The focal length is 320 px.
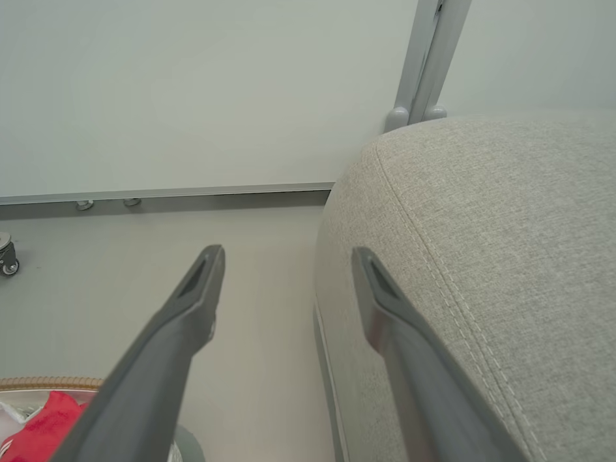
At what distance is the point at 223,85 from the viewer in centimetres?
51.1

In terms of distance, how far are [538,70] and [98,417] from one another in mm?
743

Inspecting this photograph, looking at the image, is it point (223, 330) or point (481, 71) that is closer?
point (223, 330)

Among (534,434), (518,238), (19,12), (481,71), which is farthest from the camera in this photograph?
(481,71)

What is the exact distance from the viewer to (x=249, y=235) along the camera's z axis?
0.663 meters

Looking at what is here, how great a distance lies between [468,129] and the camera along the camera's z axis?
29.6 cm

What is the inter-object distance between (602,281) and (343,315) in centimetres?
17.2

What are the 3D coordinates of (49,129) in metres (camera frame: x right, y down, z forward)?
(-0.460, -0.181, 0.512)

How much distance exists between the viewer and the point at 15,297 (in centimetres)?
52.1

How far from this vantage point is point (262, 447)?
15.73 inches

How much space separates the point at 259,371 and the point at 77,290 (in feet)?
1.221

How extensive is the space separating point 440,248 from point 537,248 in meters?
0.052

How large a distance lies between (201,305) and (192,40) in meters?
0.508

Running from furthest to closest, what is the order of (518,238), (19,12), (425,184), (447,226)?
(19,12) > (425,184) > (447,226) > (518,238)

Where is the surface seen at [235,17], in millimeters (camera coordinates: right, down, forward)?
(-105, -311, 448)

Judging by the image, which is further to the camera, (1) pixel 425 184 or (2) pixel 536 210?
(1) pixel 425 184

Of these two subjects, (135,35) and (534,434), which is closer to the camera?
(534,434)

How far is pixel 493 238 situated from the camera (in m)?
0.206

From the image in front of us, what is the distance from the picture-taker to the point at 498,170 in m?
0.246

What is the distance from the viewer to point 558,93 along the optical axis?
0.607 m

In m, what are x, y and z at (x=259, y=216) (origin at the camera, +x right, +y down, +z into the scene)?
(-0.109, -0.033, 0.707)

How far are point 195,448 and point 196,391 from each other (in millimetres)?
72

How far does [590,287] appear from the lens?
17.5 cm
